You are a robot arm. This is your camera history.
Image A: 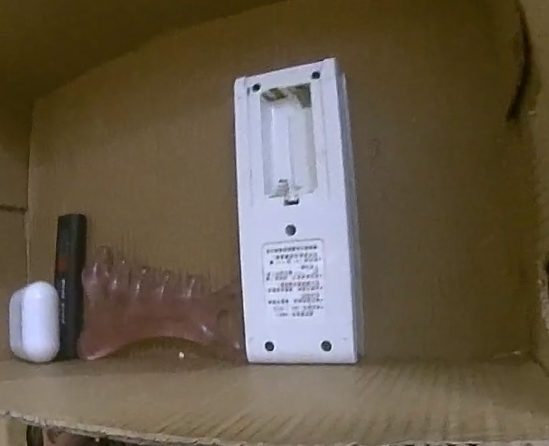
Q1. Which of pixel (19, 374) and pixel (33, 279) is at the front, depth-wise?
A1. pixel (19, 374)

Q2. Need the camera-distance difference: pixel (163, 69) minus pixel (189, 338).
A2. 1.5 in

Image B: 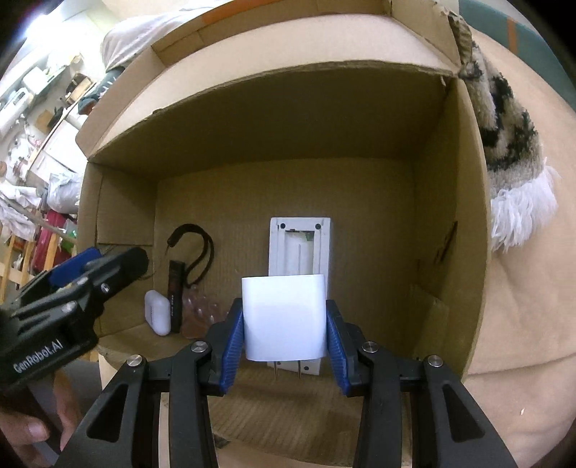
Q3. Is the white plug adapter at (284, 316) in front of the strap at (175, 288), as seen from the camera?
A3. yes

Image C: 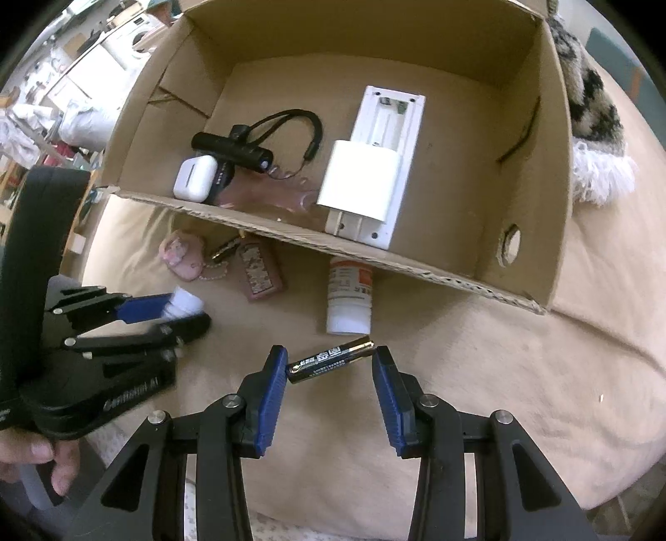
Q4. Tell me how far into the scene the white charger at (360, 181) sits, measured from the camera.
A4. 5.2 in

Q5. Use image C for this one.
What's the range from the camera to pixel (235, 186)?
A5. 7.5 in

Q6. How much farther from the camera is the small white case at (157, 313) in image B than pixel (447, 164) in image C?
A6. 1.4 in

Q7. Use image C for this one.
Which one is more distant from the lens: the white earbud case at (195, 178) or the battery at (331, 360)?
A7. the white earbud case

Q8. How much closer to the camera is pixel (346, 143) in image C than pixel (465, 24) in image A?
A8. 2.0 in

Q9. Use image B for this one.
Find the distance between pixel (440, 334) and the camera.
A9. 3.3 in

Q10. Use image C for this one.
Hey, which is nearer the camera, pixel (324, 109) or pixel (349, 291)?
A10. pixel (349, 291)

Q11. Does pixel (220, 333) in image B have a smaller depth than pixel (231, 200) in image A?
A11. yes

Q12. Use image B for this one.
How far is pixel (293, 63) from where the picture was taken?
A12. 2.8 in

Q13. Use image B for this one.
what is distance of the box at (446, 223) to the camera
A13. 3.5 in

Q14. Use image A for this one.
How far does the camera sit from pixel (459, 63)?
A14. 7.1 in

